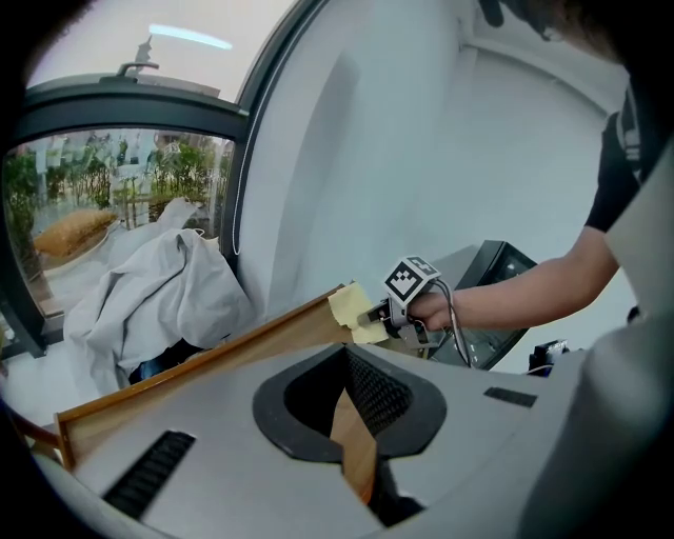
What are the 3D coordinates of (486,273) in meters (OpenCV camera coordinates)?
(0.715, 0.027, 0.617)

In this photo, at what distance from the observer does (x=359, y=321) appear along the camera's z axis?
347 mm

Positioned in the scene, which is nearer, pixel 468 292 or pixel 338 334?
pixel 468 292

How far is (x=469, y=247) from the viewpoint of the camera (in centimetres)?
89.8

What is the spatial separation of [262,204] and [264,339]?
1.158 feet

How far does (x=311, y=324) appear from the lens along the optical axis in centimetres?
31.8

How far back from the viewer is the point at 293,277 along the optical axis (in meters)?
0.522

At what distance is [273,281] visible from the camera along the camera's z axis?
45.4cm

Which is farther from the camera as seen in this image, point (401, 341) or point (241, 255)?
point (241, 255)

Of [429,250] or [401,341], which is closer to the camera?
[401,341]

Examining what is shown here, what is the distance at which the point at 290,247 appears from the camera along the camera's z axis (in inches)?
17.51

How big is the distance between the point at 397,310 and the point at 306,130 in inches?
16.37

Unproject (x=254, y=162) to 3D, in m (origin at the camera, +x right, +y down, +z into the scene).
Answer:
(-0.261, -0.323, 0.402)

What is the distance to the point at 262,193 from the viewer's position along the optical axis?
39.9 centimetres

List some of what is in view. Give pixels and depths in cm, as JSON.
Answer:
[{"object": "cloth", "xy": [354, 312], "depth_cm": 35.9}]

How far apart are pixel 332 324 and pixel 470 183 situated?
117.7 centimetres

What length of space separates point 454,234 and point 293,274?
1.035 m

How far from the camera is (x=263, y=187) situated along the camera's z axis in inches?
15.44
